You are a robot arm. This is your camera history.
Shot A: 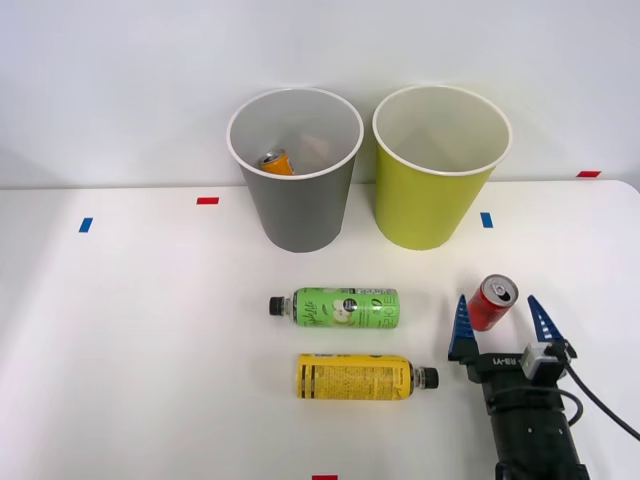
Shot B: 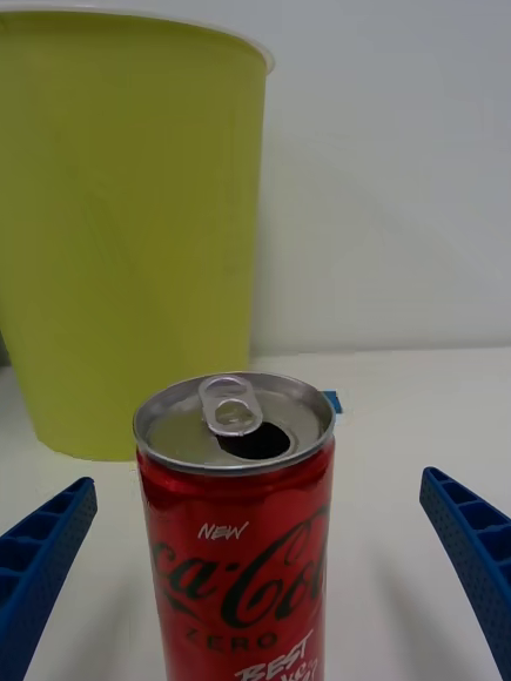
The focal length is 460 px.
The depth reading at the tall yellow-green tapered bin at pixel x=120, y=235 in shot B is 232 mm.
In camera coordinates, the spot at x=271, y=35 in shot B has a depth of 355 mm.
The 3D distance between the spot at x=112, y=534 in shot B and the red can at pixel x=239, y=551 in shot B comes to 146 mm.
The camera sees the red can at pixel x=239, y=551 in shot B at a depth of 103 mm.
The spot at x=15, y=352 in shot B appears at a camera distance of 279 mm.
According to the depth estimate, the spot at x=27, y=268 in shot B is 239 mm from the camera.
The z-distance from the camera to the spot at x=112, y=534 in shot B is 223 mm.
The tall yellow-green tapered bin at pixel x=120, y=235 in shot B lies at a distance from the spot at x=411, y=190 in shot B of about 277 mm.
